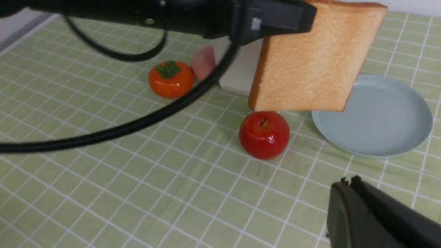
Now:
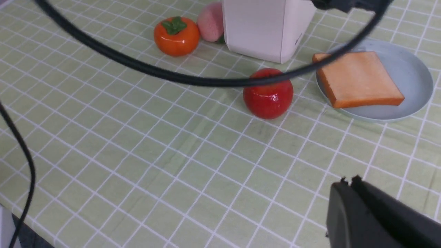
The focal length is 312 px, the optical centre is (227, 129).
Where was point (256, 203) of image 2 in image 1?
out of view
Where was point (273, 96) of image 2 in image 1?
[269, 138]
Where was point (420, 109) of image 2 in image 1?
[421, 143]
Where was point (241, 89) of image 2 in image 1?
[237, 129]
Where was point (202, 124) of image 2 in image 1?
[199, 167]
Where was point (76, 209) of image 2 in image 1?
out of view
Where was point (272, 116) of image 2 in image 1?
[269, 156]
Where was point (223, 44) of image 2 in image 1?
[217, 85]
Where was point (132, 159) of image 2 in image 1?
[127, 207]
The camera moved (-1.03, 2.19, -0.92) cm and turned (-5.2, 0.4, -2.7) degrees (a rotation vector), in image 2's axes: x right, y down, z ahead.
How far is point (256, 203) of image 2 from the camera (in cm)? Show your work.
In image 1: out of view, so can't triangulate
Depth ≈ 44.6 cm
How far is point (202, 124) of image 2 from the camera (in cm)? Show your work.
In image 1: (199, 167)
Lens distortion: small
With the camera's turn undone = (199, 167) rotated by (5.2, -0.4, 2.7) degrees = (196, 137)
Parallax in y = 137 − 124 = 13 px
Pixels from centre = 137 − 129 = 8 px
Depth = (focal length × move down − pixels from centre × move ahead) ÷ parallax = (312 × 2.19 − 8 × (-0.92)) ÷ 13 = (683.28 − (-7.36)) ÷ 13 = 690.64 ÷ 13 = 53.1 cm
